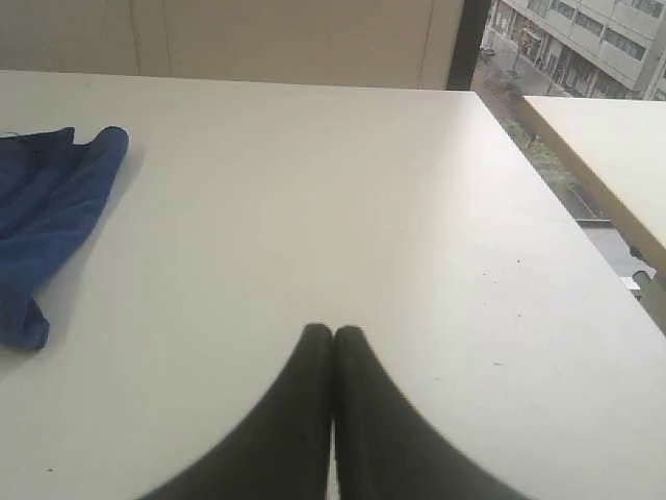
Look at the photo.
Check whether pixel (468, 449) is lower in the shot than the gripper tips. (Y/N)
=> Y
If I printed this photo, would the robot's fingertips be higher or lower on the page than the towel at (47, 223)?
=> lower
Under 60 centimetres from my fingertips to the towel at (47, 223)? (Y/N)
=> Y
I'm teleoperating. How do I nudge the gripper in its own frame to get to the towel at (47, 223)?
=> left by 21.1 centimetres, down by 5.9 centimetres, forward by 26.8 centimetres
